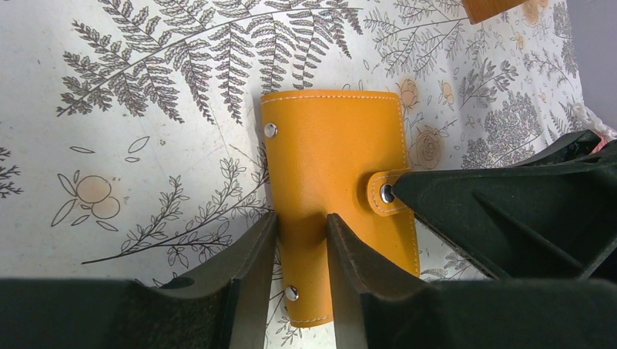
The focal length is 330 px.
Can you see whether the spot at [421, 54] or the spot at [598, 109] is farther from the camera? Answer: the spot at [598, 109]
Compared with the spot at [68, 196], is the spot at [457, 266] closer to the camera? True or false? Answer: false
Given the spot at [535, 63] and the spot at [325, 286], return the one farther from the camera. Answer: the spot at [535, 63]
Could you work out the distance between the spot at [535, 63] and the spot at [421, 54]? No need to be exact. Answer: 191 mm
